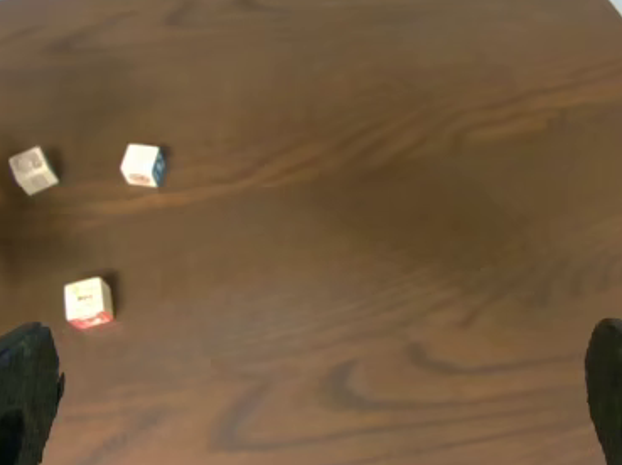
How much more forward travel do the fingers need to be level with the block at (88, 295)?
(A) 29.5 centimeters
(B) 52.0 centimeters
(C) 91.8 centimeters
(D) 16.7 centimeters
(A)
In image terms, is the block at (88, 295) left of the end effector?
(A) Yes
(B) No
(A)
